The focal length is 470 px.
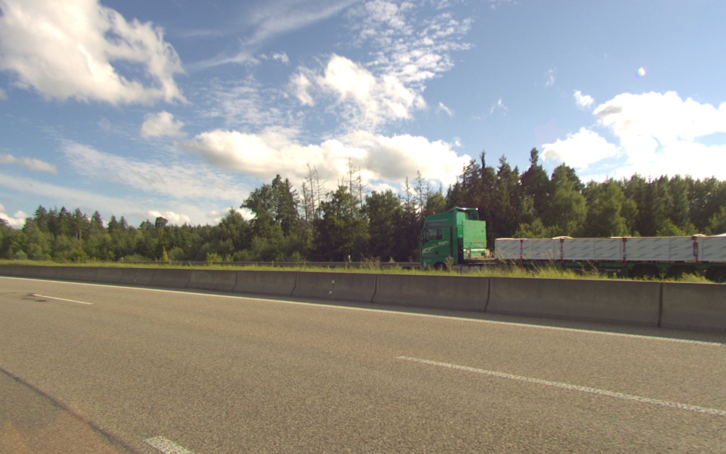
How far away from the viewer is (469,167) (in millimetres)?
80175

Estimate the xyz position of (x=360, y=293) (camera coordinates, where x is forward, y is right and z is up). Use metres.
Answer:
(13.63, -0.07, -1.87)

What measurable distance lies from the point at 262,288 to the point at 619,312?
37.6ft

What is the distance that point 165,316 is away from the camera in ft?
37.1

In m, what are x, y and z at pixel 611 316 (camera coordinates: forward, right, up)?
(9.07, 4.84, -1.69)

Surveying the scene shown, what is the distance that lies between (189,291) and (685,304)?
16964mm

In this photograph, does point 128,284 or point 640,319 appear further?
point 128,284

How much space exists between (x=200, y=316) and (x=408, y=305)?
5144 mm

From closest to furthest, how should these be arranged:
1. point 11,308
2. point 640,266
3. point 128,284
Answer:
point 11,308 → point 640,266 → point 128,284

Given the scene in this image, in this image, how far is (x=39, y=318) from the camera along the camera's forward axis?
11411 millimetres

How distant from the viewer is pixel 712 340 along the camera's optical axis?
23.9 ft

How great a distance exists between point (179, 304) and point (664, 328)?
12358 millimetres

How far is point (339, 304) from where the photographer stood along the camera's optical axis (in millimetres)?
13228

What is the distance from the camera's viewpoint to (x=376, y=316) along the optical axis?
1057 centimetres

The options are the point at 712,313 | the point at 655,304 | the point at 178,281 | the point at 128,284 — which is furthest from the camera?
the point at 128,284

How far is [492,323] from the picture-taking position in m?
9.19

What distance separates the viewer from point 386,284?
1308 cm

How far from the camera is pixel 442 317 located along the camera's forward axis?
1016 cm

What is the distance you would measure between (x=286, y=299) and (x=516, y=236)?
575 inches

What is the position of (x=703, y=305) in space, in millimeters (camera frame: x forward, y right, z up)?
(8195, 6019, -1342)

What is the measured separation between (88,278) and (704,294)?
29608 mm

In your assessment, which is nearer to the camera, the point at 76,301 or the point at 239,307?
the point at 239,307

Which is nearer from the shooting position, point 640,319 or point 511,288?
point 640,319
